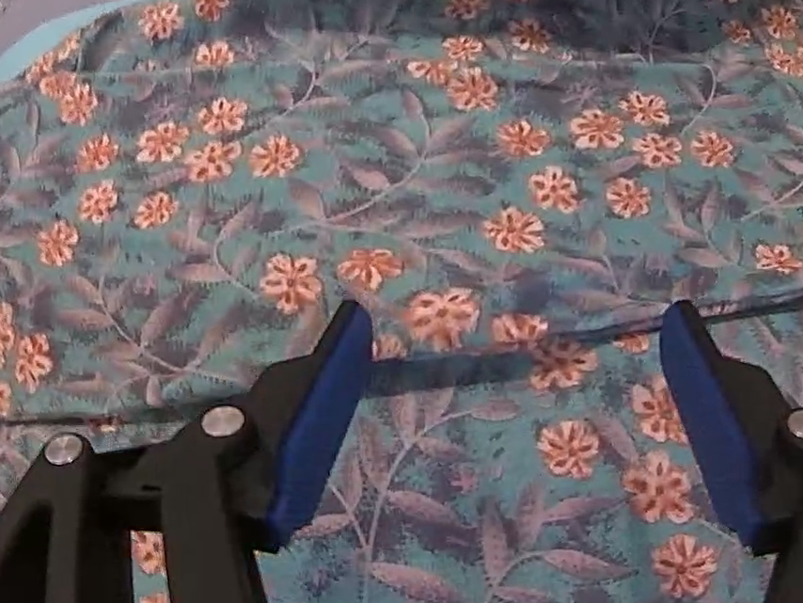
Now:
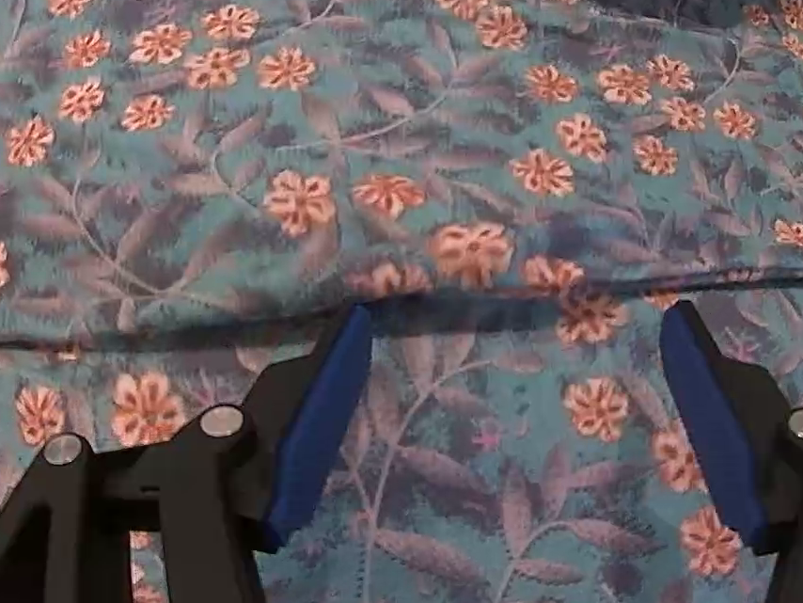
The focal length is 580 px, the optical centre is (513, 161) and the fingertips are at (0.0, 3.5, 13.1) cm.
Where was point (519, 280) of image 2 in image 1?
[487, 339]
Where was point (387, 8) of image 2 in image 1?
[363, 85]
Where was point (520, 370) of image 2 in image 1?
[496, 417]
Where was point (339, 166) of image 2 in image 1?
[326, 244]
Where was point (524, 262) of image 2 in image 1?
[490, 322]
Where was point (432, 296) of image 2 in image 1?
[409, 359]
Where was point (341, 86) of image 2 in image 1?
[324, 167]
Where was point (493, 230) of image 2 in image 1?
[461, 295]
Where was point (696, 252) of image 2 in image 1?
[668, 291]
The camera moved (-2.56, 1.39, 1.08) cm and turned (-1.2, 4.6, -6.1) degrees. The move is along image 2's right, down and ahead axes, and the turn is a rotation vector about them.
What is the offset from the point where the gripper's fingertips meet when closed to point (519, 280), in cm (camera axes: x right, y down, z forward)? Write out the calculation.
Same point in image 1: (487, 339)
Lens distortion: small
Without the rotation = (487, 339) rotated by (1.2, -4.6, 6.1) degrees = (422, 321)
Parallax in x = 422 - 519 = -97 px
Pixels from centre = 422 - 513 = -91 px
Depth = (focal length × move right - pixels from centre × move ahead) / parallax = (580 × (-2.56) - (-91) × 1.08) / (-97) = (-1484.8 - (-98.28)) / (-97) = -1386.52 / (-97) = 14.3 cm
Right of the camera = (x - centre x) × depth / focal length = (519 - 513) × 14.3 / 580 = 0.1 cm
Down from the camera = (y - centre y) × depth / focal length = (280 - 161) × 14.3 / 580 = 2.9 cm
From the fingertips = (right, down, depth) - fingertips = (0.1, 2.9, 14.3) - (0.0, 3.5, 13.1) = (0.1, -0.6, 1.2) cm
Would closing now pinch that exact spot? maybe
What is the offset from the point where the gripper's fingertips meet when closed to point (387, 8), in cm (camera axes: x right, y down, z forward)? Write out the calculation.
Same point in image 1: (363, 85)
Lens distortion: small
Without the rotation = (363, 85) rotated by (1.2, -4.6, 6.1) degrees = (322, 52)
Parallax in x = 322 - 387 = -65 px
Pixels from centre = 322 - 513 = -191 px
Depth = (focal length × move right - pixels from centre × move ahead) / parallax = (580 × (-2.56) - (-191) × 1.08) / (-65) = (-1484.8 - (-206.28)) / (-65) = -1278.52 / (-65) = 19.7 cm
Right of the camera ≈ -4.4 cm
Down from the camera ≈ -5.4 cm
From the fingertips = (right, down, depth) - fingertips = (-4.4, -5.4, 19.7) - (0.0, 3.5, 13.1) = (-4.4, -8.9, 6.6) cm
Would closing now pinch that exact spot? no
